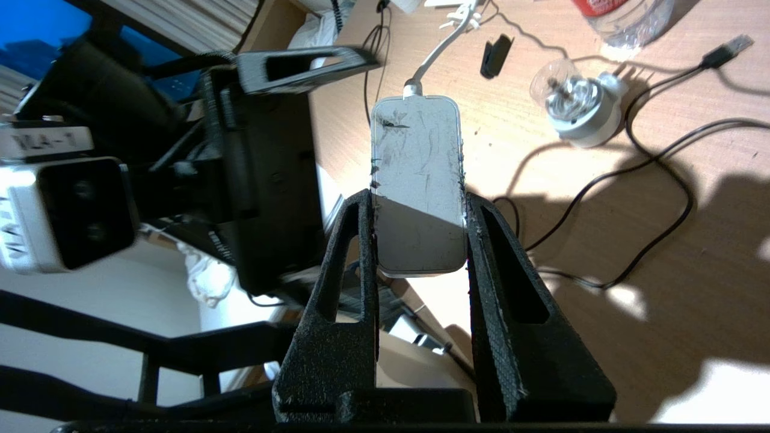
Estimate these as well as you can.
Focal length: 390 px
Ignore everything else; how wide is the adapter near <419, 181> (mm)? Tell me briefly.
For the adapter near <419, 181>, the width is 27 millimetres.
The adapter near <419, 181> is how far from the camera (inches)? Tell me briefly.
The distance between the lens and the adapter near <419, 181> is 4.5 inches.
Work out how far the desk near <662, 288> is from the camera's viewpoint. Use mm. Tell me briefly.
Relative to the camera, the desk near <662, 288> sits at a depth of 300 millimetres.
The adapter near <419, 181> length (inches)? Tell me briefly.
At full length, the adapter near <419, 181> measures close to 2.2 inches.
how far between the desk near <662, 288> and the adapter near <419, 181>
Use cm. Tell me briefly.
A string stretched from the desk near <662, 288> to the adapter near <419, 181> would measure 28.6 centimetres.
